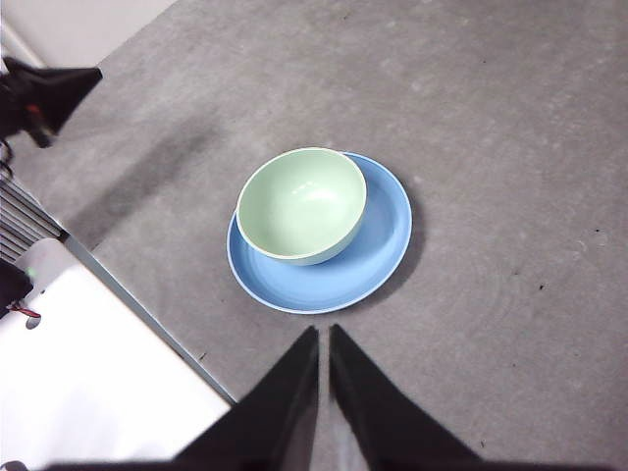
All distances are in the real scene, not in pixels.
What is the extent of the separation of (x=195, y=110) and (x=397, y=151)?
0.307 m

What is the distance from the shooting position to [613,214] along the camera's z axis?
0.423m

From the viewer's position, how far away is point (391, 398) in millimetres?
83

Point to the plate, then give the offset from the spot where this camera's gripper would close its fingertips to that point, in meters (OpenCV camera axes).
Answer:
[378, 246], offset (0.057, -0.017, 0.330)

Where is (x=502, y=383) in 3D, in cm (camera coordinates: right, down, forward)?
(15.1, 12.5, 37.1)

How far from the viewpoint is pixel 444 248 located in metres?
0.443

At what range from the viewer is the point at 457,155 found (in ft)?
1.631

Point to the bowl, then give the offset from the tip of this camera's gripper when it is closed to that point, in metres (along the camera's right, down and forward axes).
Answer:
(301,205), offset (-0.024, -0.062, 0.370)

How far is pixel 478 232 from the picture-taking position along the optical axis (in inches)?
17.47

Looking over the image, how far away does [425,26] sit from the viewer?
0.622 m

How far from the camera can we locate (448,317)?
1.337ft

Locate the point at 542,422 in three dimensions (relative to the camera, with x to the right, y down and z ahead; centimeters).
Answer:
(17.4, 14.9, 35.1)

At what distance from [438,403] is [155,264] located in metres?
0.341

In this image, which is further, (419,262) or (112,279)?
(112,279)

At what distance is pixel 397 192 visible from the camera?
0.466m

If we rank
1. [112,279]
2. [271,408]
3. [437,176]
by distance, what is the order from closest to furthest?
[271,408] < [437,176] < [112,279]

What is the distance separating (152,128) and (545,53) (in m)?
0.531

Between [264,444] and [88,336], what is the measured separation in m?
0.488

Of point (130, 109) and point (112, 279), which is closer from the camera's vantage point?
point (112, 279)
